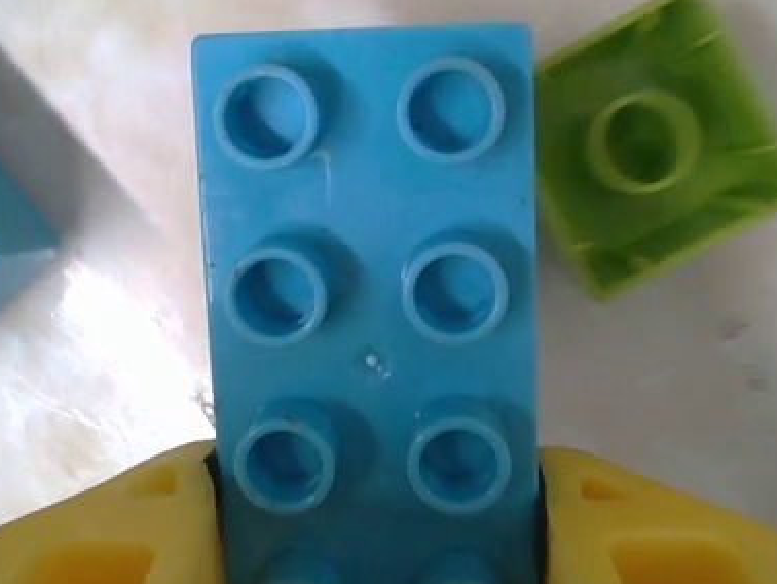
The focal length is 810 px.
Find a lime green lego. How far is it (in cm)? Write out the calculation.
Location: (660, 153)
Opposite edges: (588, 37), (701, 247)
Size in pixels = √((701 - 588)² + (247 - 37)²) = 238 px
Real size ≈ 3.3 cm
Depth = focal length · real size / size in pixels = 810 · 3.3 / 238 = 11.2 cm
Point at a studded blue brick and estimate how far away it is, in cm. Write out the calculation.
Location: (368, 159)
Opposite edges: (213, 353), (536, 345)
Size in pixels = √((536 - 213)² + (353 - 345)²) = 323 px
Real size ≈ 3.1 cm
Depth = focal length · real size / size in pixels = 810 · 3.1 / 323 = 7.8 cm
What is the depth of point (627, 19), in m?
0.113
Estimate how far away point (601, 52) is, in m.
0.118
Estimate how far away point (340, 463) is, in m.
0.078
